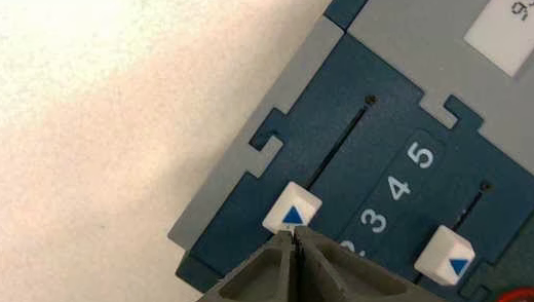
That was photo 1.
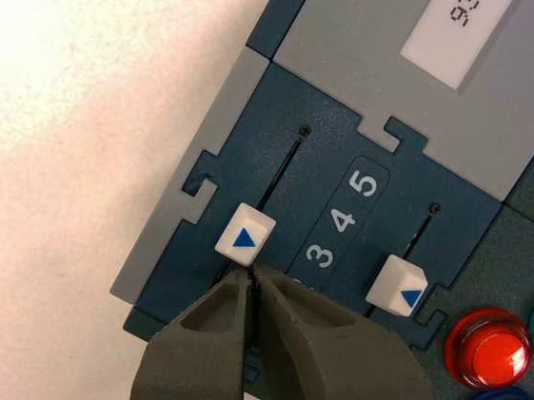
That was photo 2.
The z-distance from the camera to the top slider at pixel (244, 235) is 13.5 cm.
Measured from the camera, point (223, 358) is 7.5 cm away.
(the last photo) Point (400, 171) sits 15.4 cm from the camera.
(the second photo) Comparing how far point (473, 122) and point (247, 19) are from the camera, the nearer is point (473, 122).
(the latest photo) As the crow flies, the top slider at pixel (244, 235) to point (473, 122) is 9.2 cm.
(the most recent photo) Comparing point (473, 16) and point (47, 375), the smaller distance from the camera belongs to point (473, 16).
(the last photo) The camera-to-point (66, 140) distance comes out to 21.8 cm.
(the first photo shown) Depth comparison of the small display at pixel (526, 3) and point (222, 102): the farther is point (222, 102).
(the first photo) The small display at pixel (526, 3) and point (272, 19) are 12.5 cm apart.
